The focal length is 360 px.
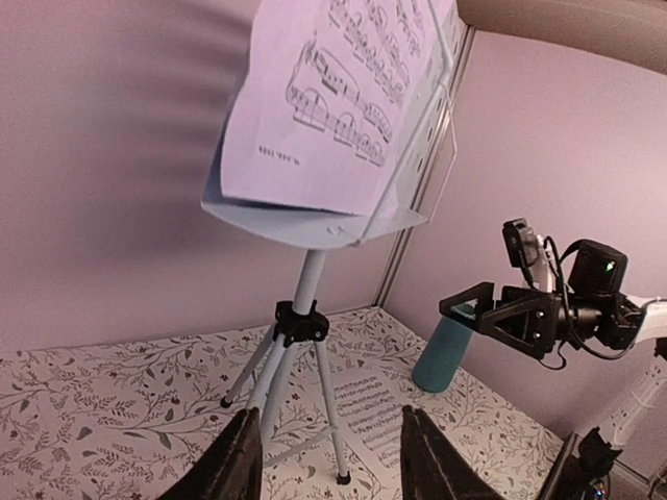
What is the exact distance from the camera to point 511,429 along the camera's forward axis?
68.7 centimetres

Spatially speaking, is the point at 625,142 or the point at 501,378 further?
the point at 501,378

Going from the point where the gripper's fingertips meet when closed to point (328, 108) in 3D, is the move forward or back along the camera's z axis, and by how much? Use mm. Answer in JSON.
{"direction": "forward", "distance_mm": 57}

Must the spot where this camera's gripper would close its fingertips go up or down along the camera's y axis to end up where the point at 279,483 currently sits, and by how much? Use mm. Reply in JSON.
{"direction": "down", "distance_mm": 307}

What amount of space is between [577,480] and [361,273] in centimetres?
79.5

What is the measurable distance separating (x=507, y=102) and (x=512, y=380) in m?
0.77

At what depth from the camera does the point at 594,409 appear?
2.168 feet

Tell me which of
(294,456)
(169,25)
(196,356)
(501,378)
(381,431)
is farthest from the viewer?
(501,378)

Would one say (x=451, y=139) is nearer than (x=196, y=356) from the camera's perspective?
No

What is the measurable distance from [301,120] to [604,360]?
923mm

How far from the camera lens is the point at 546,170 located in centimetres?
78.0

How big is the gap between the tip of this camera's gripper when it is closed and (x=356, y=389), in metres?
0.68

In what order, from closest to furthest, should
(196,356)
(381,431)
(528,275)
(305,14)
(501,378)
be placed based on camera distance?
(305,14) < (528,275) < (381,431) < (196,356) < (501,378)

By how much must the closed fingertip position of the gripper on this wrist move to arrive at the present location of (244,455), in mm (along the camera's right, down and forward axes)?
(-21, -1, -20)

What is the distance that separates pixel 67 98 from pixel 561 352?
1145 millimetres

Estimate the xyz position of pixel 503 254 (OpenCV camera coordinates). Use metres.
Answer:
(0.464, 0.026, 0.872)

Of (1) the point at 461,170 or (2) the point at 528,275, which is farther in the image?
(1) the point at 461,170

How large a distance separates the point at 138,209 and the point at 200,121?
186 millimetres

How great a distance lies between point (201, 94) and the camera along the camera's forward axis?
538 mm

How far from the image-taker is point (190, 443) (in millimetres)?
467

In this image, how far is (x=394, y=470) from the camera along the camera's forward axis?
52.6 cm

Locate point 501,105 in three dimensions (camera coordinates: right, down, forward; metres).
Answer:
(0.478, -0.388, 0.860)

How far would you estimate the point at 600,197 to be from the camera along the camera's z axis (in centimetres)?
67.8

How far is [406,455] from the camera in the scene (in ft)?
0.28

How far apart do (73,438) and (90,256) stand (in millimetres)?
303

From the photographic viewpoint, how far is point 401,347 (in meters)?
0.93

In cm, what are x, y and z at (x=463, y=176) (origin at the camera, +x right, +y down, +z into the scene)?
(38.1, -19.7, 95.9)
